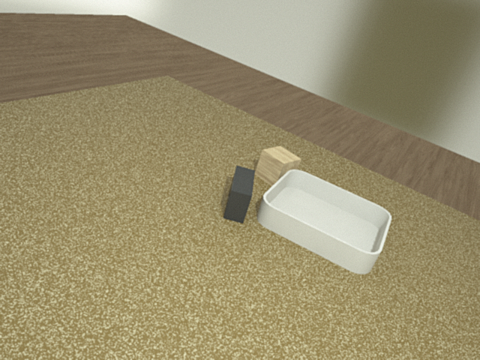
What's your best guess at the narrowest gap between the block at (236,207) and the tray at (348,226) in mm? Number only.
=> 23
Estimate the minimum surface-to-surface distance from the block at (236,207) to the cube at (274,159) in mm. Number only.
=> 82
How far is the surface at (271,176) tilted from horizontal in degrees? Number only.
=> 90
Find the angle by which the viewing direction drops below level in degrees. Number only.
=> 28
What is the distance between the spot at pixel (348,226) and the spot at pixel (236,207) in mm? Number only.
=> 241
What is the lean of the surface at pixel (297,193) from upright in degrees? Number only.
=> 89
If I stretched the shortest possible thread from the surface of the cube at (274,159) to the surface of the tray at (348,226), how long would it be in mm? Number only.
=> 5
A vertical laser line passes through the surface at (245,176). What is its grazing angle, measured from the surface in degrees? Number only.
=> 90
